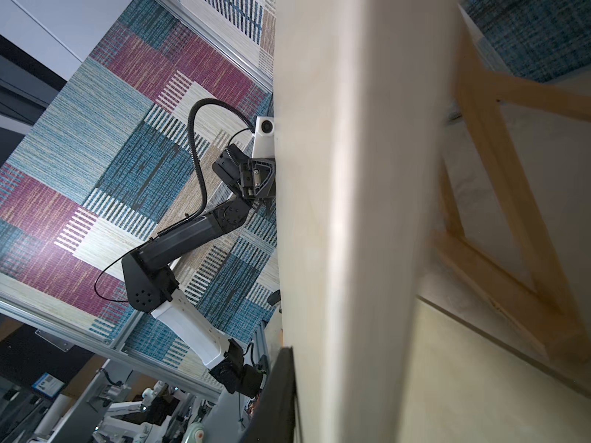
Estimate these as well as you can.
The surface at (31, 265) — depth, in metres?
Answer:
0.845 metres
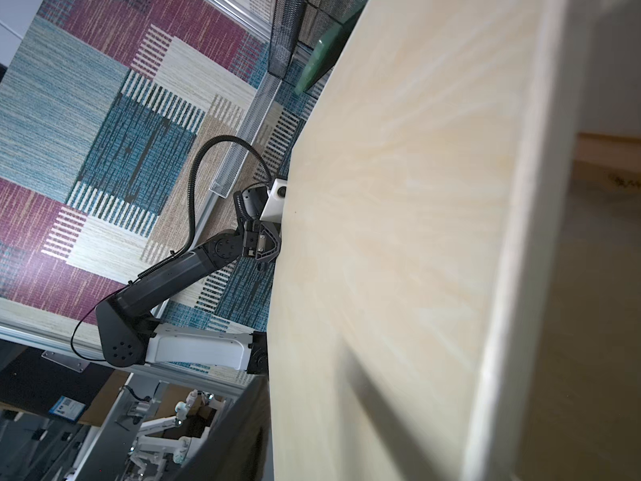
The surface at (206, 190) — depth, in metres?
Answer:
0.869 metres
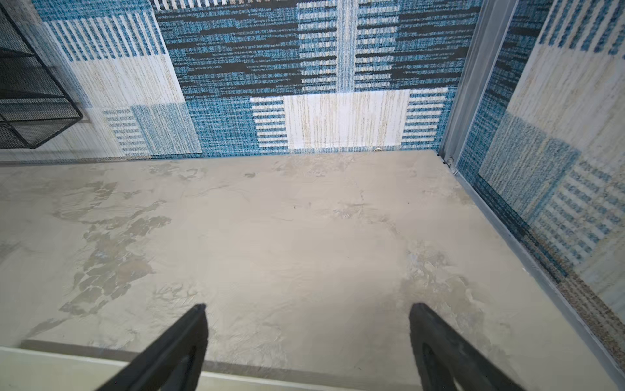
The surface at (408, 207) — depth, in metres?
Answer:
0.338 metres
